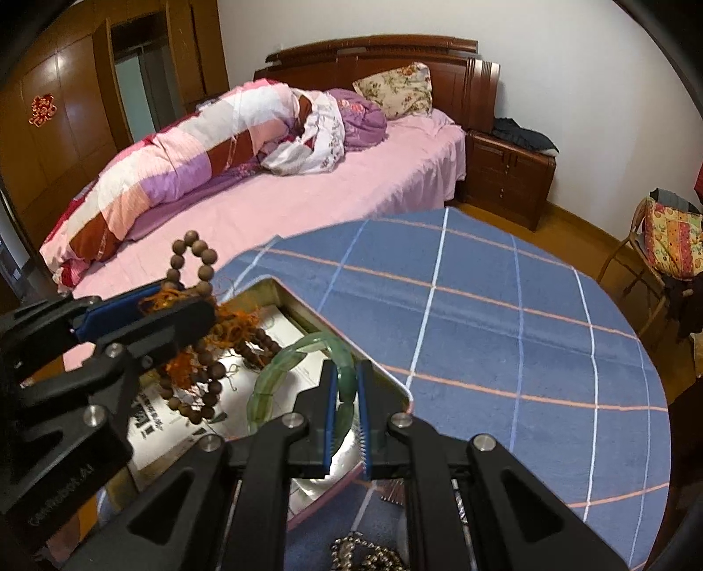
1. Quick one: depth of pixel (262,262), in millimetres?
About 278 millimetres
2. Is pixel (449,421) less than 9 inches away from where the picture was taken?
Yes
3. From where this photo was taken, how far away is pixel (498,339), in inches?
About 8.0 inches
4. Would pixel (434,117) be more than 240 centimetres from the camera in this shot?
No
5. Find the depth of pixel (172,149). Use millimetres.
About 618 millimetres
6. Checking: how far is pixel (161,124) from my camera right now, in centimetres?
About 218.6 centimetres
